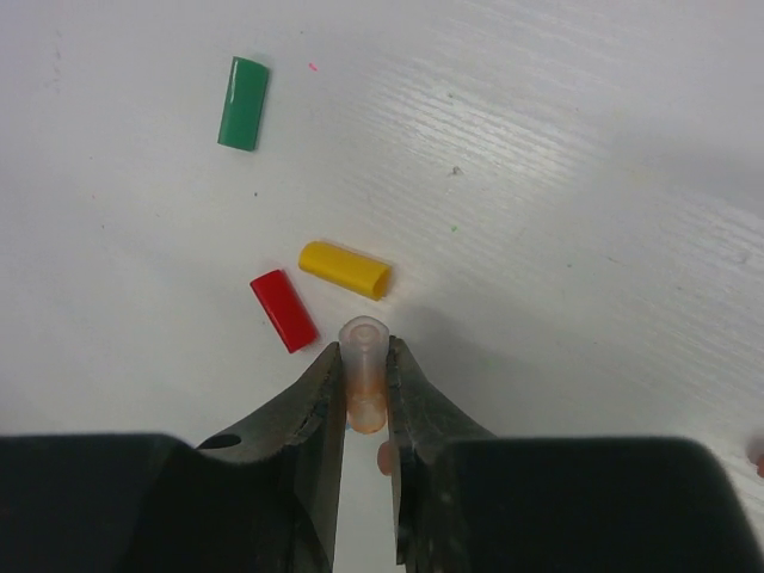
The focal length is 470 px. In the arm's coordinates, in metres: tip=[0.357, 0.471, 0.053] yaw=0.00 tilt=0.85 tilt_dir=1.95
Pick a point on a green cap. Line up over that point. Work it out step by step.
Green cap: at (241, 104)
Spot straight below the gripper: (390, 338)
Error right in the image: about -0.050 m
Error up in the image: about 0.083 m
Image right, in the arm's axes = (cos(yaw), sin(yaw)) = (cos(0.00), sin(0.00)) = (1.000, 0.000)
Image up, in the arm's axes = (-sin(yaw), cos(yaw)) = (0.000, 1.000)
Move = error right * image right + error up * image up = -0.050 * (1.000, 0.000) + 0.083 * (0.000, 1.000) = (-0.050, 0.083) m
Target = tip + move = (0.357, 0.471) + (-0.050, 0.083) = (0.307, 0.554) m
Distance to move = sqrt((-0.050)^2 + 0.083^2) = 0.097 m
Lined up to begin with (within 0.02 m)? 0.097 >= 0.02, so no
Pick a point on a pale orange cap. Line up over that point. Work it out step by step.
Pale orange cap: at (364, 338)
Spot straight below the gripper: (390, 338)
Error right in the image: about 0.009 m (measured in the arm's xy plane; from this camera angle, the point appears left of the landing spot)
Error up in the image: about 0.009 m
Image right, in the arm's axes = (cos(yaw), sin(yaw)) = (cos(0.00), sin(0.00)) = (1.000, 0.000)
Image up, in the arm's axes = (-sin(yaw), cos(yaw)) = (0.000, 1.000)
Move = error right * image right + error up * image up = 0.009 * (1.000, 0.000) + 0.009 * (0.000, 1.000) = (0.009, 0.009) m
Target = tip + move = (0.357, 0.471) + (0.009, 0.009) = (0.366, 0.480) m
Distance to move = sqrt(0.009^2 + 0.009^2) = 0.013 m
Lined up to begin with (within 0.02 m)? 0.013 < 0.02, so yes
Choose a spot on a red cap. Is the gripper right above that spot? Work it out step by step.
Red cap: at (283, 308)
Spot straight below the gripper: (390, 338)
Error right in the image: about -0.040 m
Error up in the image: about 0.010 m
Image right, in the arm's axes = (cos(yaw), sin(yaw)) = (cos(0.00), sin(0.00)) = (1.000, 0.000)
Image up, in the arm's axes = (-sin(yaw), cos(yaw)) = (0.000, 1.000)
Move = error right * image right + error up * image up = -0.040 * (1.000, 0.000) + 0.010 * (0.000, 1.000) = (-0.040, 0.010) m
Target = tip + move = (0.357, 0.471) + (-0.040, 0.010) = (0.317, 0.481) m
Distance to move = sqrt((-0.040)^2 + 0.010^2) = 0.041 m
Lined up (within 0.02 m)? 0.041 >= 0.02, so no
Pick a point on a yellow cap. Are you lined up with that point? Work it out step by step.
Yellow cap: at (344, 270)
Spot straight below the gripper: (390, 338)
Error right in the image: about -0.012 m
Error up in the image: about 0.025 m
Image right, in the arm's axes = (cos(yaw), sin(yaw)) = (cos(0.00), sin(0.00)) = (1.000, 0.000)
Image up, in the arm's axes = (-sin(yaw), cos(yaw)) = (0.000, 1.000)
Move = error right * image right + error up * image up = -0.012 * (1.000, 0.000) + 0.025 * (0.000, 1.000) = (-0.012, 0.025) m
Target = tip + move = (0.357, 0.471) + (-0.012, 0.025) = (0.345, 0.496) m
Distance to move = sqrt((-0.012)^2 + 0.025^2) = 0.028 m
Lined up (within 0.02 m)? 0.028 >= 0.02, so no
